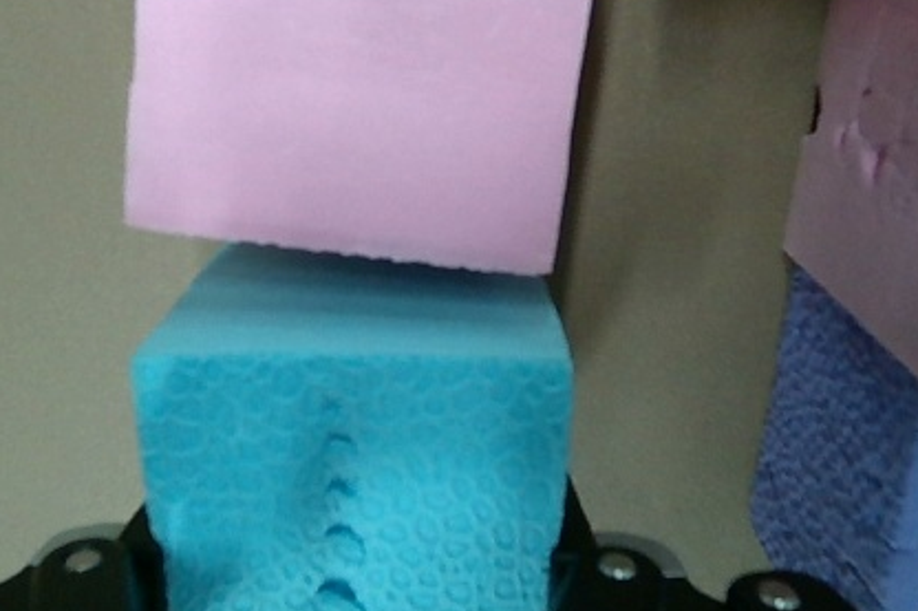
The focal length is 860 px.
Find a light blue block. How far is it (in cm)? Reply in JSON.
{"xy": [347, 499], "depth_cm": 11.7}
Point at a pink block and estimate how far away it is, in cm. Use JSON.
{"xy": [363, 3], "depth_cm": 10.7}
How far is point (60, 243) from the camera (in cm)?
18.2
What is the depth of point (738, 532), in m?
0.19
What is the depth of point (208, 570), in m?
0.12
